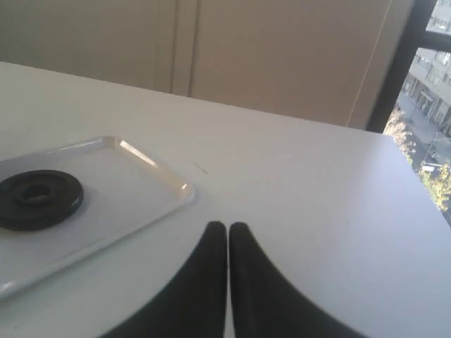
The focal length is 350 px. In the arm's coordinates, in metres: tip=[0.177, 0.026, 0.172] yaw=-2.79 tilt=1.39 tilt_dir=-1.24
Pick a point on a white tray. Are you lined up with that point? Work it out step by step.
White tray: at (130, 190)
Spot straight below the gripper: below the image
Error right in the image: about -0.088 m
Error up in the image: about 0.258 m
Image right, in the arm's axes = (cos(yaw), sin(yaw)) = (cos(-2.79), sin(-2.79)) = (-0.939, -0.344)
Image up, in the arm's axes = (-sin(yaw), cos(yaw)) = (0.344, -0.939)
Move = error right * image right + error up * image up = -0.088 * (-0.939, -0.344) + 0.258 * (0.344, -0.939) = (0.171, -0.212) m
Target = tip + move = (0.177, 0.026) + (0.171, -0.212) = (0.348, -0.186) m
Distance to move = sqrt(0.171^2 + (-0.212)^2) = 0.272 m
Lined up (within 0.02 m)? 0.272 >= 0.02, so no
